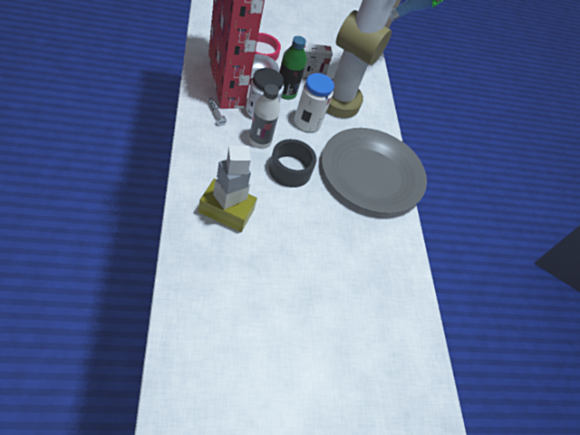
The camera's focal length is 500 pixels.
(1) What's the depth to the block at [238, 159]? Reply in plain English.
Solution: Depth: 0.848 m.
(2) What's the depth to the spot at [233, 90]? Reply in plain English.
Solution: Depth: 1.112 m.
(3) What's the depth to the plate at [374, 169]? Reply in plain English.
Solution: Depth: 1.138 m.
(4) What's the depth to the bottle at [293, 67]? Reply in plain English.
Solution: Depth: 1.136 m.
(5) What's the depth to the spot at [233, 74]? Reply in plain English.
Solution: Depth: 1.076 m.
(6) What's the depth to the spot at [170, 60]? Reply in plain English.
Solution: Depth: 2.532 m.
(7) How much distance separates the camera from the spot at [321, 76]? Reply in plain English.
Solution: Approximately 1.096 m.
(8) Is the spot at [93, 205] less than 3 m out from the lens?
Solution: yes
